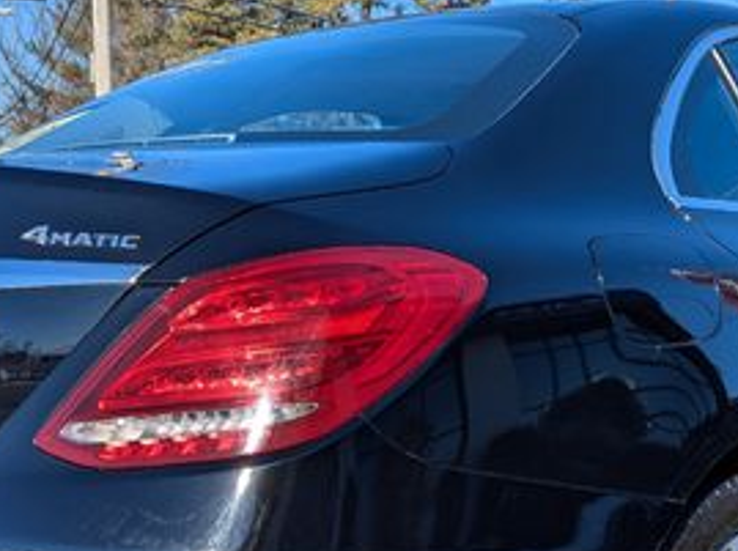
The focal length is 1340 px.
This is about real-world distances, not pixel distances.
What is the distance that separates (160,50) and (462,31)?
122 feet

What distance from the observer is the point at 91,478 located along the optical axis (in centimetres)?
168

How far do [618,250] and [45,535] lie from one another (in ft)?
3.24

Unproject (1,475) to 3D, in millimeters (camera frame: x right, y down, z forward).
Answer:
(-474, 259, 1731)

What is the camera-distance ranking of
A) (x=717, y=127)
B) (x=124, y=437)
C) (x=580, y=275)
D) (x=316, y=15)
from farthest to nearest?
(x=316, y=15) → (x=717, y=127) → (x=580, y=275) → (x=124, y=437)

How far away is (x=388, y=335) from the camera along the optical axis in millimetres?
1748

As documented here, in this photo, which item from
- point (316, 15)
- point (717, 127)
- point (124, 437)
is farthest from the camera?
point (316, 15)

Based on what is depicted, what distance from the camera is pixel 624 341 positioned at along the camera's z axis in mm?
2039

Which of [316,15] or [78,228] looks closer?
[78,228]

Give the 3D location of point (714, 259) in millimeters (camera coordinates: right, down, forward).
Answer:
(597, -28, 2310)

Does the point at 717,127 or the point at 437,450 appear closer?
the point at 437,450

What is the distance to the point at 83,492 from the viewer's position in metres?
1.68

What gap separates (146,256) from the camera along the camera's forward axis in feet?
5.83

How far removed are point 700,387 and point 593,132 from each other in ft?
1.57

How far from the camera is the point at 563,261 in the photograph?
2011 millimetres

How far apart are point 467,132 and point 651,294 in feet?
1.28

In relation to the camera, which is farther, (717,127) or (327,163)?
(717,127)

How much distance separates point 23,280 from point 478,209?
0.65m

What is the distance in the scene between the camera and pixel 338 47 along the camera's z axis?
2954 mm

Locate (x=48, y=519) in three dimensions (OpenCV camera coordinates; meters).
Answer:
(-0.40, 0.31, 1.68)

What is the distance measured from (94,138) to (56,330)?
1073mm

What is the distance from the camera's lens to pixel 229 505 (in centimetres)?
163

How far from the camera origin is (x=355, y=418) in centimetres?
169
